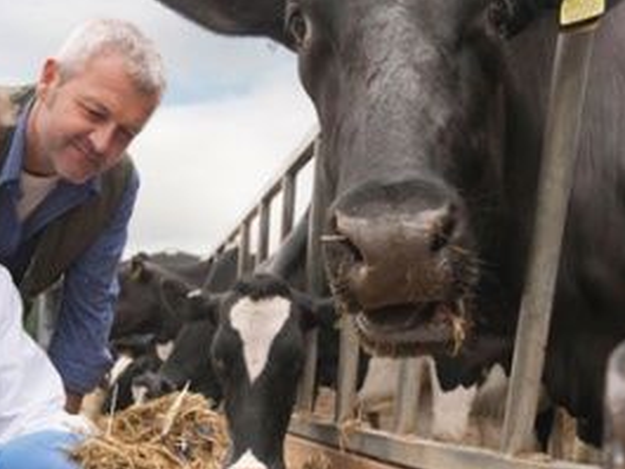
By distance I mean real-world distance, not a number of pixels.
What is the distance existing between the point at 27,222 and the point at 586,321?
2313 mm

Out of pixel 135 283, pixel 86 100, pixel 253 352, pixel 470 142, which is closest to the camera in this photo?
pixel 470 142

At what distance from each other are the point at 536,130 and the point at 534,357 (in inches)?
32.5

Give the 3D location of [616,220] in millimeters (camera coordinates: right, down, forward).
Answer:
(908, -42, 3050)

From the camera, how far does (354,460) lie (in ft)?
13.9

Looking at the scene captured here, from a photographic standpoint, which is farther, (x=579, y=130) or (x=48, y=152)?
(x=48, y=152)

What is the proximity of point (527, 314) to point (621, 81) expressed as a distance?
90 cm

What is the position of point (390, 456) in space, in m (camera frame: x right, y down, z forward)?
(0.29, 0.82, 3.79)

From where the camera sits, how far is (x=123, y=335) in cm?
1392

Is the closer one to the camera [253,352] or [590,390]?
[590,390]

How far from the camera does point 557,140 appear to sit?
2.78 meters

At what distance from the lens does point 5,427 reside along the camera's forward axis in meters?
2.80

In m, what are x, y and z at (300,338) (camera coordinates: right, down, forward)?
(-0.06, 0.55, 5.43)

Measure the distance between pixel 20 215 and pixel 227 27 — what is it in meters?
1.22

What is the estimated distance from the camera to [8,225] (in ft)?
13.5

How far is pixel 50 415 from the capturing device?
2.77 metres

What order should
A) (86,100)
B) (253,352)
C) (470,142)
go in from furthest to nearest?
(253,352) → (86,100) → (470,142)

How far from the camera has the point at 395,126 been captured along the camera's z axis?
260 cm

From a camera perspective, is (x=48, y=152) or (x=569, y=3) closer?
(x=569, y=3)

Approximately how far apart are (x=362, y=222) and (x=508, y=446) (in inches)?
32.8

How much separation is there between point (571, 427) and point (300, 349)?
1.47 metres

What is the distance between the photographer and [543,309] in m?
2.75

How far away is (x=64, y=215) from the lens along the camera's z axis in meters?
4.32
